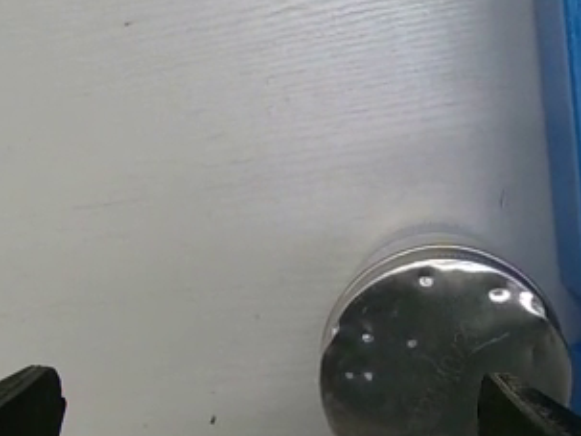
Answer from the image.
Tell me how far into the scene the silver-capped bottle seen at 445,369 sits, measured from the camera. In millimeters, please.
165 millimeters
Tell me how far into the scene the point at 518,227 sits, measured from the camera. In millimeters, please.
307 millimeters
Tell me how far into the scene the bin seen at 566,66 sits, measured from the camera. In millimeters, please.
202 millimeters
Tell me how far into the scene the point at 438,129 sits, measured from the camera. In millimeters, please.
310 millimeters
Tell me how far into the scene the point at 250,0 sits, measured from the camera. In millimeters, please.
319 millimeters
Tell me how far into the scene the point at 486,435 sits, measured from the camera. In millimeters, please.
141 millimeters
